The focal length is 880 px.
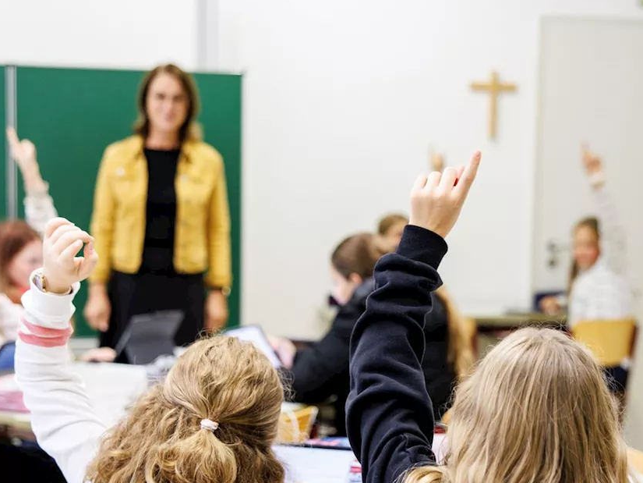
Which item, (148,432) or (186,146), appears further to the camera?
(186,146)

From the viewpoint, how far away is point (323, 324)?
473 centimetres

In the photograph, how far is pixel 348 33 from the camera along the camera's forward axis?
4642 millimetres

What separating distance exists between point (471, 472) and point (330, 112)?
12.2 ft

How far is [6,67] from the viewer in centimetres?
394

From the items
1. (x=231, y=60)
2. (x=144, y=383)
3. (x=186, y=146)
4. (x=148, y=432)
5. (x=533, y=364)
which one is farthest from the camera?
(x=231, y=60)

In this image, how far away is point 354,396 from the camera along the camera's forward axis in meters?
1.25

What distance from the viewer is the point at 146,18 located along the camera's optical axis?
14.6ft

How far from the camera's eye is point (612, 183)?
15.8 ft

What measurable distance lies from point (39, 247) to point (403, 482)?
2.43 metres

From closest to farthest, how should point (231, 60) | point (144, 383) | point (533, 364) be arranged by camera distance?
point (533, 364), point (144, 383), point (231, 60)

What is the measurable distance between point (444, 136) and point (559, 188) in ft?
2.27

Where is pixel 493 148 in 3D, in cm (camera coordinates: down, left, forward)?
(-51, -94, 479)

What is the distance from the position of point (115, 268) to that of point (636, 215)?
283cm

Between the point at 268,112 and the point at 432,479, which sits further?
the point at 268,112

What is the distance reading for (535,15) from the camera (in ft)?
15.7

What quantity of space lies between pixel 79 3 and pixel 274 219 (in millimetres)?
1468

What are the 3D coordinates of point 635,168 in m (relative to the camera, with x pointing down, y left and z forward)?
(-0.40, -1.73, 4.82)

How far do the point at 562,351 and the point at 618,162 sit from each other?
3.99 meters

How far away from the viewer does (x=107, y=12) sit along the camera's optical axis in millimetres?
4398

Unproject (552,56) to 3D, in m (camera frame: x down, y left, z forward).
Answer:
(-1.01, -1.26, 4.76)

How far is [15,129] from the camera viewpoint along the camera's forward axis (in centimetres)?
395

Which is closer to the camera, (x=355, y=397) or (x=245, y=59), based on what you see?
(x=355, y=397)
